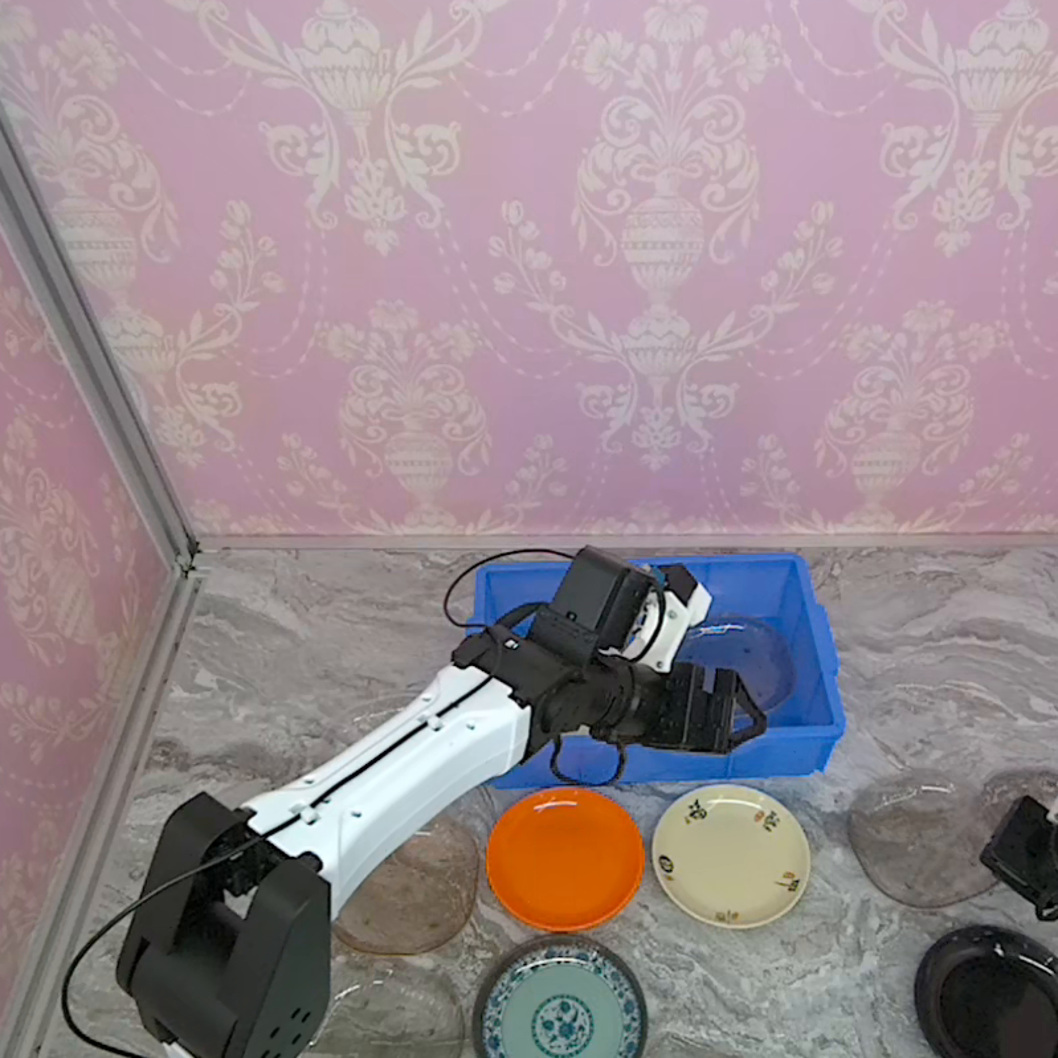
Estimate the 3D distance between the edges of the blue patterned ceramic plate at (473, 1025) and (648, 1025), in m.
0.152
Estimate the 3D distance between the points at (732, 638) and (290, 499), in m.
0.579
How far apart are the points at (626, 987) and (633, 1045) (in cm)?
5.0
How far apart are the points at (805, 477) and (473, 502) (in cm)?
41.1
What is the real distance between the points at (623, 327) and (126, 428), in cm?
56.9
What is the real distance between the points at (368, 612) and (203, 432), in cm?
28.5
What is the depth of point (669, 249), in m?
0.973
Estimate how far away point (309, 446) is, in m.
1.166
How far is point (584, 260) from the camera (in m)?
0.979
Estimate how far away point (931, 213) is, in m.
0.941
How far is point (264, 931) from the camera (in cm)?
46.3
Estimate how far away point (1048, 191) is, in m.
0.922
